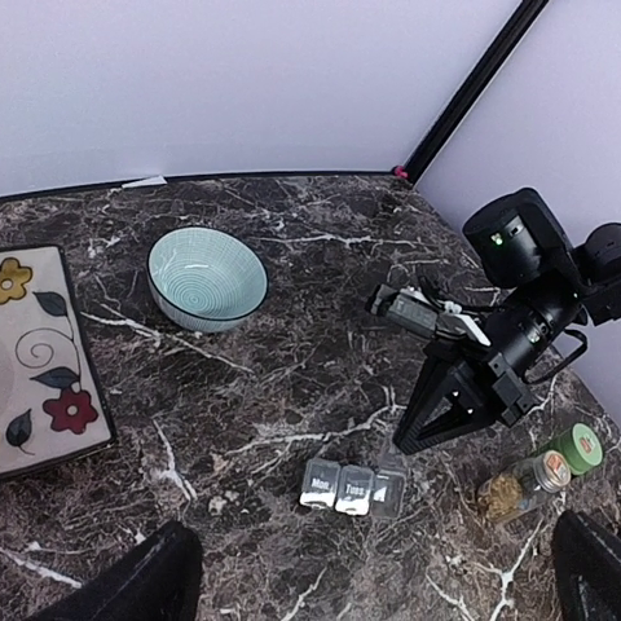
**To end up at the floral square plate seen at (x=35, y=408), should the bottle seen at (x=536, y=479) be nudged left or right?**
left

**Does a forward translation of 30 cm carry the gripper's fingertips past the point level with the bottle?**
yes

